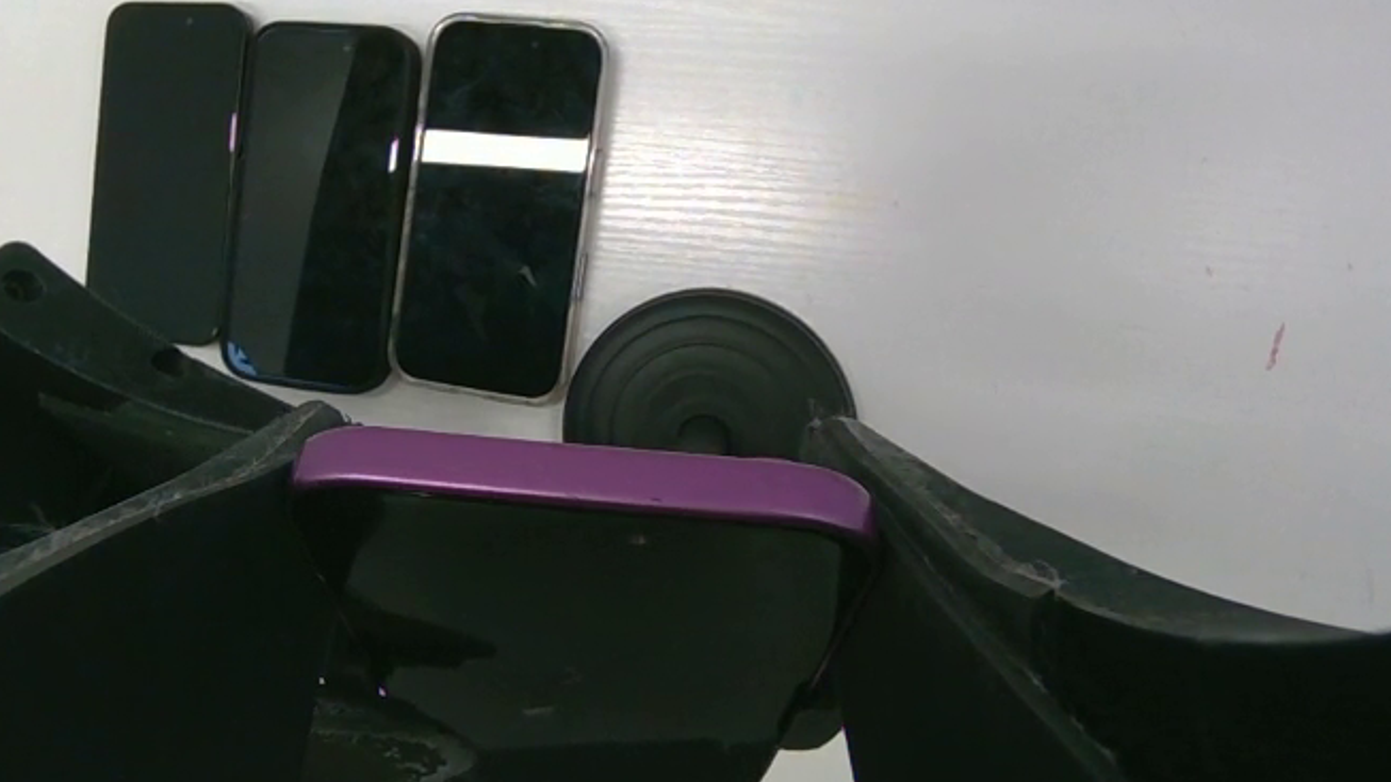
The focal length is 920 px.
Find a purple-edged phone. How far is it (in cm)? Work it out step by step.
Pixel: (599, 595)
Endpoints: (341, 605), (832, 645)
Apparent size = √((832 - 341)² + (645 - 605)²) = 493 px
True size ≈ 6.4 cm
Depth = focal length · true size / apparent size = 920 · 6.4 / 493 = 11.9 cm
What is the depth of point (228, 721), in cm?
9.5
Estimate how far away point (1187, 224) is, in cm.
32.8
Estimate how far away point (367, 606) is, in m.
0.120
